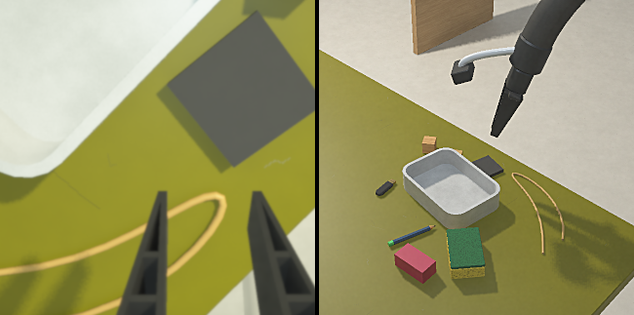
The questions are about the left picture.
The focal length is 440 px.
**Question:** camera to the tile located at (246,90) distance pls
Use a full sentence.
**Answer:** Along the camera's viewing axis, the tile located at (246,90) is 8.6 in out.

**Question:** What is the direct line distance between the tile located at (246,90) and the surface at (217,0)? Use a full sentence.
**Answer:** The segment joining the tile located at (246,90) and the surface at (217,0) has a length of 2.2 in.

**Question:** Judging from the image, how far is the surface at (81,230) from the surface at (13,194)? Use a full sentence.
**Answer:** A string stretched from the surface at (81,230) to the surface at (13,194) would measure 1.8 in.

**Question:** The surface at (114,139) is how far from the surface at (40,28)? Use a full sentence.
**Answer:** The direct distance between the surface at (40,28) and the surface at (114,139) works out to 2.7 in.

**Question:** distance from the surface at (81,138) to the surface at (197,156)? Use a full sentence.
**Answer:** Taking depth into account, the surface at (81,138) and the surface at (197,156) are 2.7 in apart.

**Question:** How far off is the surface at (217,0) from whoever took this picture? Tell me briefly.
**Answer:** The depth of the surface at (217,0) is 6.9 in.

